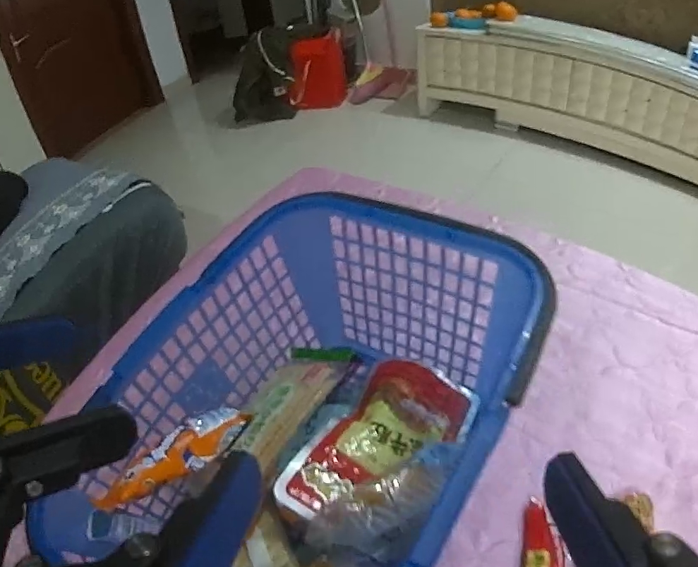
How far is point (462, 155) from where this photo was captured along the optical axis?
1.377 m

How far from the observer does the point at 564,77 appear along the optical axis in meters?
1.185

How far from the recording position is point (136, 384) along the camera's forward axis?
208 mm

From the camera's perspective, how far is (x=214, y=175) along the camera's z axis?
156.7 cm

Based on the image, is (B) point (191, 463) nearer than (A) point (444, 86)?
Yes

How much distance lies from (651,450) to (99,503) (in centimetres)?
35.8

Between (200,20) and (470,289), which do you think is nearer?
(470,289)

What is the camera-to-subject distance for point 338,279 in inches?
11.96

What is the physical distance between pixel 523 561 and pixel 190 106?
2664mm

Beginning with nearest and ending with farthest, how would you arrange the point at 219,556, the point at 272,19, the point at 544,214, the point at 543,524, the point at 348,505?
the point at 219,556, the point at 348,505, the point at 543,524, the point at 544,214, the point at 272,19

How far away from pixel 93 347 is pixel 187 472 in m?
0.507

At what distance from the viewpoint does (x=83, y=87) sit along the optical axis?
2132 mm

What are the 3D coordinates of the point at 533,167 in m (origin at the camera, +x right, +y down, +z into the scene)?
(0.582, -0.393, 1.281)

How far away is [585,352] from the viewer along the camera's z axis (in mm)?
307

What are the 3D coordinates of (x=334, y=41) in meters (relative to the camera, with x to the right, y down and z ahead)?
(-0.092, -1.046, 1.658)

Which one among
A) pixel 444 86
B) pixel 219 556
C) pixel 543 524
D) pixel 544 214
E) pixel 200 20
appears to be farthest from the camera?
pixel 200 20

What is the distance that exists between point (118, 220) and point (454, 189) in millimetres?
936

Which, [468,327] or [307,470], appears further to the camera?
[468,327]

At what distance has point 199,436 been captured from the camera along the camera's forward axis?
0.229m

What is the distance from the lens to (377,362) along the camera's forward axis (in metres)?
0.310

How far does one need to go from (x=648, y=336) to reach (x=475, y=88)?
1.371 m

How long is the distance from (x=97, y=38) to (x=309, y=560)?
299.6cm

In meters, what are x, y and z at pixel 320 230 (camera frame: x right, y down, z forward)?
(-0.019, -0.034, 0.281)
